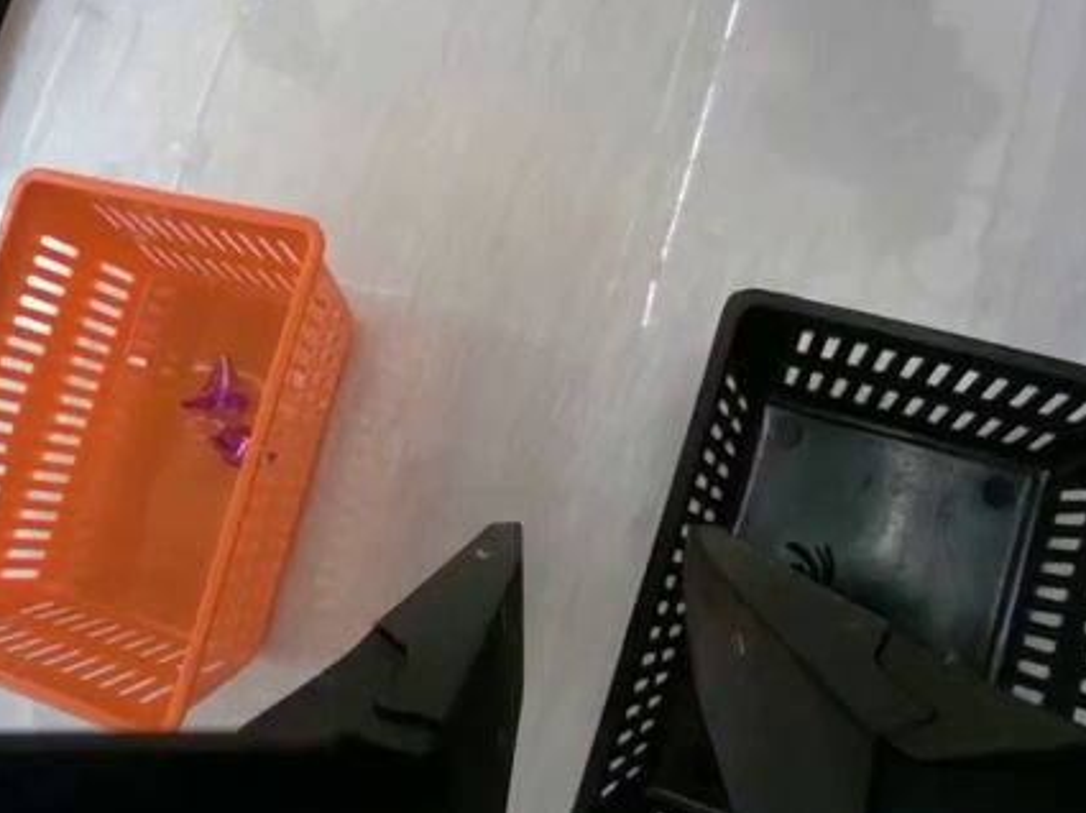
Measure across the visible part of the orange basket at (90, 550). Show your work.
Real size ≈ 15.3 cm
Edges: (40, 700), (207, 200)
Size in pixels = sqrt((207 - 40)^2 + (700 - 200)^2) = 527 px
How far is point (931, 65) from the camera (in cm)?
26.6
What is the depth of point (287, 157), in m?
0.313
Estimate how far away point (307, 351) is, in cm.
25.3
